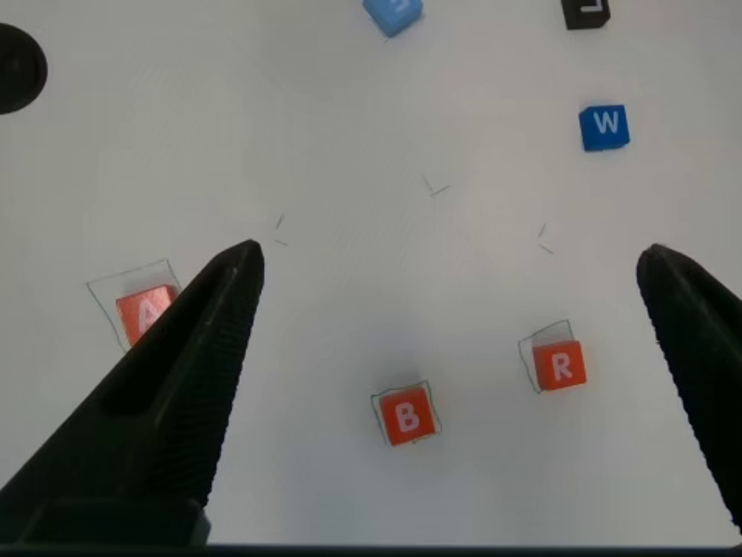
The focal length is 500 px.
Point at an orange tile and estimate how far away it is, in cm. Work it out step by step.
Pixel: (560, 364)
Endpoints: (537, 370), (582, 361)
Apparent span = √((582 - 537)² + (370 - 361)²) = 46 px
Physical span ≈ 3.2 cm
Depth = focal length × physical span / apparent span = 500 × 3.2 / 46 = 34.8 cm
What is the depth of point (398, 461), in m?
0.33
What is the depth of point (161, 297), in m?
0.30
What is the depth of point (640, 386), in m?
0.37
